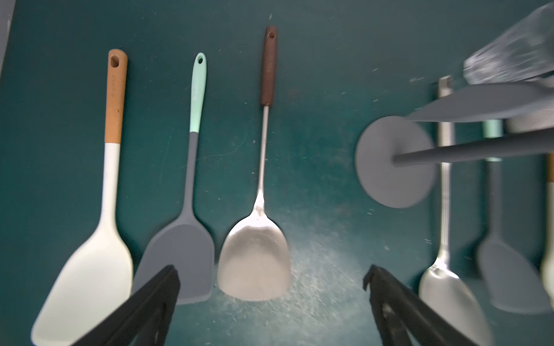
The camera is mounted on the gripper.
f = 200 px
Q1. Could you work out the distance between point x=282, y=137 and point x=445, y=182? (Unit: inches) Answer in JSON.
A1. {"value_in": 10.8}

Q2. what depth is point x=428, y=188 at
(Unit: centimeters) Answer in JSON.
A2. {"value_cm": 32.6}

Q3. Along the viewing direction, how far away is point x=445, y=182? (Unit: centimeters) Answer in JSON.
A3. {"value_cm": 32.8}

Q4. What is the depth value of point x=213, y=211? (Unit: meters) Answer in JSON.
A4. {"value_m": 0.288}

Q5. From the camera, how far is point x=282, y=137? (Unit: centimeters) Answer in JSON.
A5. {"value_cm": 30.3}

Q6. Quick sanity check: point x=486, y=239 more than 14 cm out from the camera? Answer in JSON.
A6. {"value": true}

